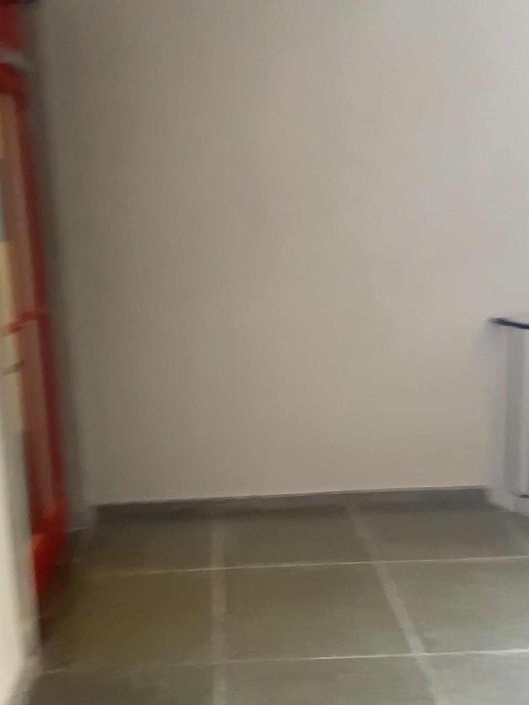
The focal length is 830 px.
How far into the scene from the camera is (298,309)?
403cm

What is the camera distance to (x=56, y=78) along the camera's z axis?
12.3 ft

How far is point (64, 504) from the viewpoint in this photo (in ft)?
12.5

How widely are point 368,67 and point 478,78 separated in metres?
0.50

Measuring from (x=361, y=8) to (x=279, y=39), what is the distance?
0.39m

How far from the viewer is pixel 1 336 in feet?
9.28

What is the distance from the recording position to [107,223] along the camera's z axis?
12.8 ft

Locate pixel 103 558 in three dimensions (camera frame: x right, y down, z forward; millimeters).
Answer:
(-714, 916, 3623)

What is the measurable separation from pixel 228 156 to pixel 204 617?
6.76 ft

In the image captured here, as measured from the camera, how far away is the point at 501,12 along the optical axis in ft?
12.6

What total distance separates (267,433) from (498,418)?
1156 millimetres

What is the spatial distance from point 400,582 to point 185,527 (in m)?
1.14

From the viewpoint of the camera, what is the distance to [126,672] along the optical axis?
271 centimetres

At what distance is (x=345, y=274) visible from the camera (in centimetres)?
402

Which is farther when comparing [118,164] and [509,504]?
[509,504]

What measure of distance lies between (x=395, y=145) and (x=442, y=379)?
115cm

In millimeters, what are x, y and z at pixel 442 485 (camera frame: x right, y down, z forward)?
(906, 674, 4235)

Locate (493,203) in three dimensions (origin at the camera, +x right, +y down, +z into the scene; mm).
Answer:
(1078, -698, 3997)

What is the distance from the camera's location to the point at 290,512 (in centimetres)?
413
